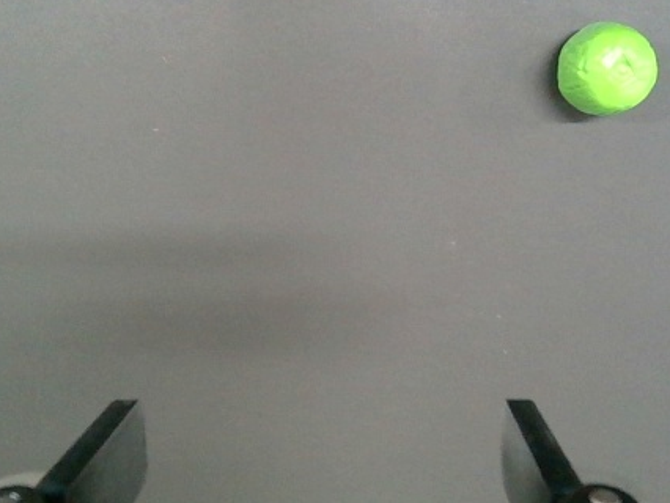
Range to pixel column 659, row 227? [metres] The depth is 0.556 m.
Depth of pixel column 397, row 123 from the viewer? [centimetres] Close to 53.9 cm.
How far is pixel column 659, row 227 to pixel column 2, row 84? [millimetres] Around 616 mm.
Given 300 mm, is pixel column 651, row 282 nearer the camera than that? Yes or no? no
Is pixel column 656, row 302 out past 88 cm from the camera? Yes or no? no
